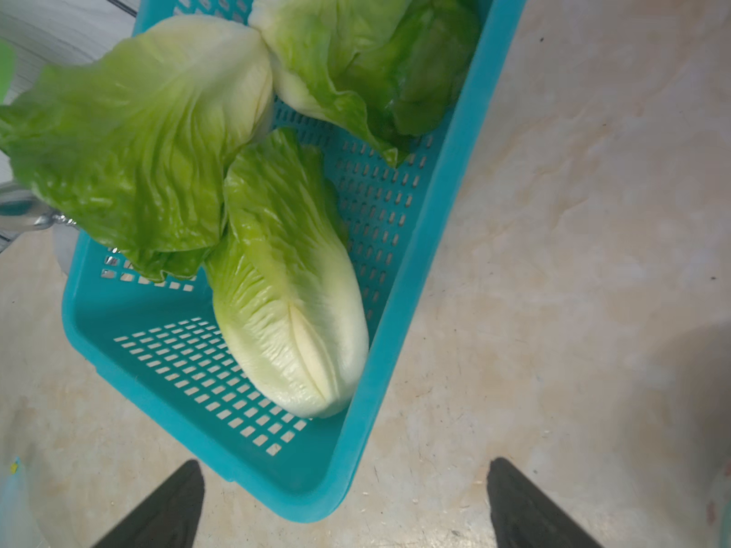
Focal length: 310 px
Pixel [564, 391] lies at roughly 20.0 centimetres from the camera.
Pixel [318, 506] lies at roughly 14.7 centimetres from the camera.
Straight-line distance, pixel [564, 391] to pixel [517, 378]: 2.6 centimetres.
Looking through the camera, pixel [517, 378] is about 20.9 centimetres away.
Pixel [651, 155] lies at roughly 20.0 centimetres from the camera.
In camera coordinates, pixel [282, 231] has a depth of 18.5 centimetres.
